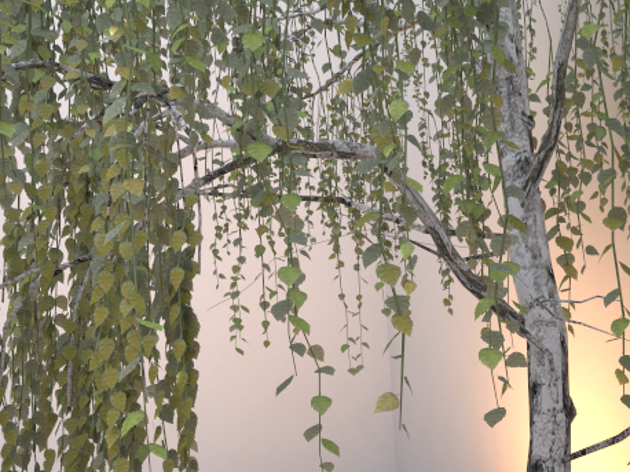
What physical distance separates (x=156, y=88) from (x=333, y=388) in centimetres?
297

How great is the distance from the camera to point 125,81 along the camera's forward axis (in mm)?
1656

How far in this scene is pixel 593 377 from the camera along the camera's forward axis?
306 centimetres

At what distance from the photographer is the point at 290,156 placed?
1.71 m

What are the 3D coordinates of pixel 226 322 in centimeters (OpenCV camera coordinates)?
(-31, 32, 447)

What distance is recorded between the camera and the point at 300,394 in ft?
14.8

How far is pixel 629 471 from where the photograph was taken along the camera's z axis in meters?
2.89

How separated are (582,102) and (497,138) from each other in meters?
0.15

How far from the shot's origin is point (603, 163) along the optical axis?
9.22 ft

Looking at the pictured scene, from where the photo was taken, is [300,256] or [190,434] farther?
[300,256]

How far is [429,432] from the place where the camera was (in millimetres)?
4235

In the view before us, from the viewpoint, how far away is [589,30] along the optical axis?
1308mm

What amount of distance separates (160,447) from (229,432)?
3.14 metres

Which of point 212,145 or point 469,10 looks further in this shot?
point 212,145

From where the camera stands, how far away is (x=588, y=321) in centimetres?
308

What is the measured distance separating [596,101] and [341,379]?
205 cm

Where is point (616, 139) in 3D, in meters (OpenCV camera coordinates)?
(0.76, -0.25, 2.91)

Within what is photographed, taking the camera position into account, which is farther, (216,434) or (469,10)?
(216,434)

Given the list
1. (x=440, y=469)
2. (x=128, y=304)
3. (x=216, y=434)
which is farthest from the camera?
(x=216, y=434)

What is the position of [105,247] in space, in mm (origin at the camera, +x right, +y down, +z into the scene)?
(-232, 15, 1432)

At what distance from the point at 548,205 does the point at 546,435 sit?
4.02ft

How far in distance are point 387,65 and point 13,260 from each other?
0.60 meters

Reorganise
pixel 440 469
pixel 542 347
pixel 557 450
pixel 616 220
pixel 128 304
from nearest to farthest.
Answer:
pixel 616 220
pixel 128 304
pixel 542 347
pixel 557 450
pixel 440 469
